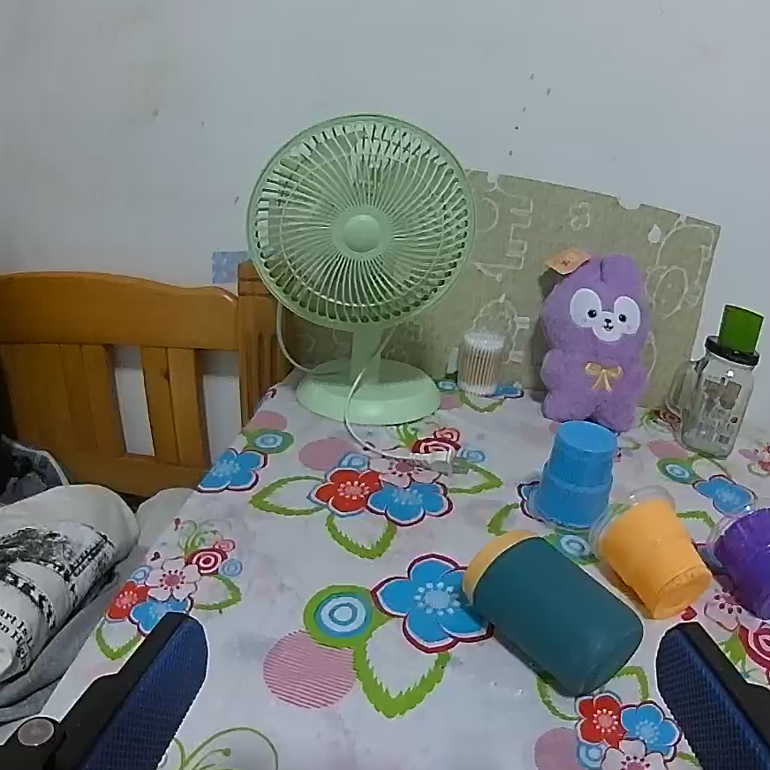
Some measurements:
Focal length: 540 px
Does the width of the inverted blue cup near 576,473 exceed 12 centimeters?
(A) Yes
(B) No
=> B
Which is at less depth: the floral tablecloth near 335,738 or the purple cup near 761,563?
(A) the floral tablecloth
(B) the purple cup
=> A
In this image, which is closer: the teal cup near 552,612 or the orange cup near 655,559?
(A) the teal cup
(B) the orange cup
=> A
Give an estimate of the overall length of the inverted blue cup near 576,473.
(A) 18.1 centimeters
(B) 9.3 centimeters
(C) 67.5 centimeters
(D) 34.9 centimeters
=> B
